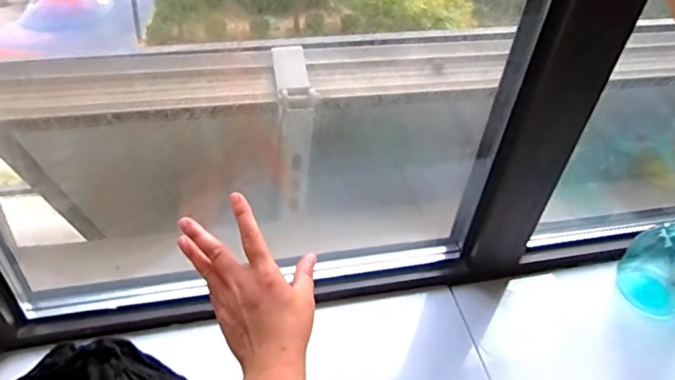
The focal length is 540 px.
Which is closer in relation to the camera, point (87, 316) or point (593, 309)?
point (87, 316)

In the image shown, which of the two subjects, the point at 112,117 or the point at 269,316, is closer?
the point at 269,316

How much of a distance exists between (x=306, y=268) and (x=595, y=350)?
0.37 meters

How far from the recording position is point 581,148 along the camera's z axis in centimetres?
74.2

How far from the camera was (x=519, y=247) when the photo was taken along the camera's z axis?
2.239ft

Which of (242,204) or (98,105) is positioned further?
(98,105)

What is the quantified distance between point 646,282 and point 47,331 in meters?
0.71

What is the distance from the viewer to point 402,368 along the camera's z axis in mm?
627

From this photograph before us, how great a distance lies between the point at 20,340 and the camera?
1.892 feet

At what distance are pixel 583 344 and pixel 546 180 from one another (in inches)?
8.17

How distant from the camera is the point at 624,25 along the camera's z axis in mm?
465

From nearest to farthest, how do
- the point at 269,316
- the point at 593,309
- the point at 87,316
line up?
the point at 269,316
the point at 87,316
the point at 593,309

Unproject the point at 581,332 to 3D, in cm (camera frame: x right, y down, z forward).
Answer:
(29.0, 16.8, 66.5)

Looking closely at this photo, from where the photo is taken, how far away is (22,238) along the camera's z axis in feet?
4.44

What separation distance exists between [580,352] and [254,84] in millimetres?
510

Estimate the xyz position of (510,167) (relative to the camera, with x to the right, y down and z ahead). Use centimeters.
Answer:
(18.2, -2.5, 57.6)

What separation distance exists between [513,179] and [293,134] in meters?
0.28

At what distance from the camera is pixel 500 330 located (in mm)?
661

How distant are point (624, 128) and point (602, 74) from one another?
9.89 inches

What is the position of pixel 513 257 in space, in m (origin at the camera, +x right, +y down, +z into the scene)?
(0.219, 0.083, 0.690)

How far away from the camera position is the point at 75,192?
0.89 meters

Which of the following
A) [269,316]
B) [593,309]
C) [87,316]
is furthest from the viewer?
[593,309]

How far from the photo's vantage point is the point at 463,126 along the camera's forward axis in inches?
40.27
